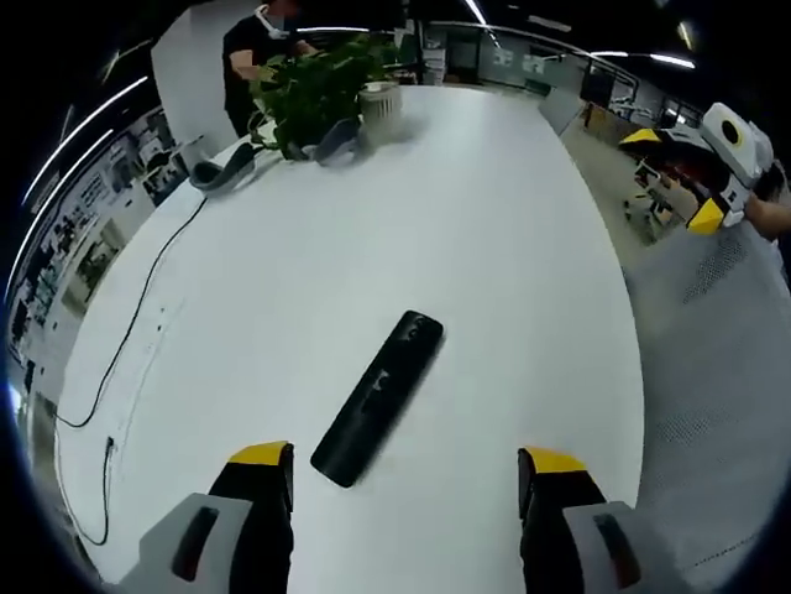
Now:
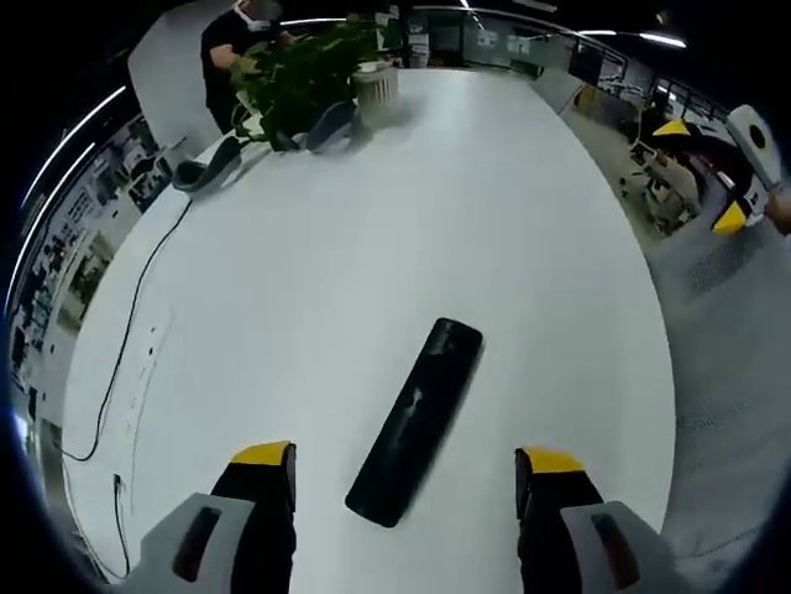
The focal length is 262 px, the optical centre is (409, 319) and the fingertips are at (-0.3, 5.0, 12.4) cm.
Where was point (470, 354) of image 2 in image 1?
[431, 342]
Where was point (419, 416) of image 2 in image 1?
[382, 392]
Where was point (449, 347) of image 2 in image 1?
[413, 335]
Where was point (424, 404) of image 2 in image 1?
[387, 381]
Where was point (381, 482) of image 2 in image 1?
[343, 446]
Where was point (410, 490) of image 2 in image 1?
[369, 454]
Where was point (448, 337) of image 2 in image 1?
[413, 326]
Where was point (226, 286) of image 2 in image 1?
[233, 277]
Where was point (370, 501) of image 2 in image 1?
[331, 462]
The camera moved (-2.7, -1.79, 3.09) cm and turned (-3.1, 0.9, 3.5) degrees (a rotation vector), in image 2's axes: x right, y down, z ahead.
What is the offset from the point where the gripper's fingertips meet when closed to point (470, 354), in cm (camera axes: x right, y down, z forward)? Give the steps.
Same point in image 1: (431, 342)
Lens distortion: small
Corrected for the turn = (431, 342) rotated by (3.1, -0.9, -3.5) degrees = (428, 327)
Disparity in x = 428 - 470 = -42 px
Pixels from centre = 428 - 409 = 19 px
Depth = (focal length · move right - pixels from centre · move ahead) / disparity = (262 · (-2.7) - 19 · 3.09) / (-42) = (-707.4 - 58.71) / (-42) = -766.11 / (-42) = 18.2 cm
Right of the camera = (x - centre x) · depth / focal length = (470 - 409) · 18.2 / 262 = 4.2 cm
Down from the camera = (y - centre y) · depth / focal length = (354 - 319) · 18.2 / 262 = 2.4 cm
Offset = (right, down, depth) - fingertips = (4.2, 2.4, 18.2) - (-0.3, 5.0, 12.4) = (4.5, -2.6, 5.8) cm
Between the fingers? no
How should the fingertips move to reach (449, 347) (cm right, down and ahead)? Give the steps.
Same point in image 1: (413, 335)
Lens distortion: small
Corrected for the turn = (413, 335) rotated by (3.1, -0.9, -3.5) degrees = (409, 321)
Disparity in x = 409 - 449 = -40 px
Pixels from centre = 409 - 409 = 0 px
Depth = (focal length · move right - pixels from centre · move ahead) / disparity = (262 · (-2.7) - 0 · 3.09) / (-40) = (-707.4 - 0) / (-40) = -707.4 / (-40) = 17.7 cm
Right of the camera = (x - centre x) · depth / focal length = (449 - 409) · 17.7 / 262 = 2.7 cm
Down from the camera = (y - centre y) · depth / focal length = (347 - 319) · 17.7 / 262 = 1.9 cm
Offset = (right, down, depth) - fingertips = (2.7, 1.9, 17.7) - (-0.3, 5.0, 12.4) = (3.0, -3.1, 5.3) cm
Between the fingers? no
